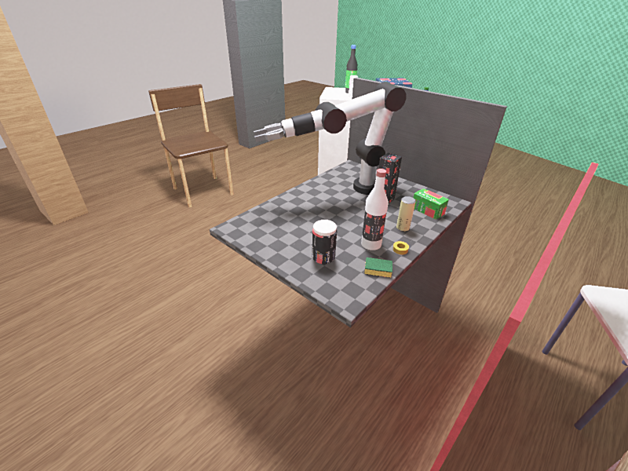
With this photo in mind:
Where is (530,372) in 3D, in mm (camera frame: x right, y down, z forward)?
(1064, 674, 1703)

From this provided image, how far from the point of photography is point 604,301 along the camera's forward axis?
1470 millimetres

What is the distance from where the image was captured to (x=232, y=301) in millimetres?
2053

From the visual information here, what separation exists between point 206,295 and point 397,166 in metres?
1.349

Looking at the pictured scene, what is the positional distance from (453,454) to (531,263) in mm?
1523

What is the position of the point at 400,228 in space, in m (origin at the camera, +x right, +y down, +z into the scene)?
(0.345, -0.027, 1.376)

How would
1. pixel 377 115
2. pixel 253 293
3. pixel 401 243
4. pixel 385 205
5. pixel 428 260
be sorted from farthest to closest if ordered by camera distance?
pixel 253 293 → pixel 428 260 → pixel 377 115 → pixel 401 243 → pixel 385 205

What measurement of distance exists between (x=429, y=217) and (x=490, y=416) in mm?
923

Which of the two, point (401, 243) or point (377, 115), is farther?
point (377, 115)

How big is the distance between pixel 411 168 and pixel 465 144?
286 mm

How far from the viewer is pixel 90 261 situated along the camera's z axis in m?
2.325

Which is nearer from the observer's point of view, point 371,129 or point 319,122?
point 319,122

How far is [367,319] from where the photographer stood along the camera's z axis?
6.413ft

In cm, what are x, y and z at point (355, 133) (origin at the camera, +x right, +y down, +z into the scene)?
(22.2, -54.2, 183.3)

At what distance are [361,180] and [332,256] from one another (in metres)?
0.560

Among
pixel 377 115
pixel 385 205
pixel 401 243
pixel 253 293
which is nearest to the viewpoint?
pixel 385 205

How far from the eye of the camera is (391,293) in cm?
212.9

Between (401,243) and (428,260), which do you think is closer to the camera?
(401,243)

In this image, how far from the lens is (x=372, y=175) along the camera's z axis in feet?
5.231

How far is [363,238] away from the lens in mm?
1281

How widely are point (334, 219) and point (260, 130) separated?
46.3 cm

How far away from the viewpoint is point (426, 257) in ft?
6.166

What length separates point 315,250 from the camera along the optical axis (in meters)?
1.182
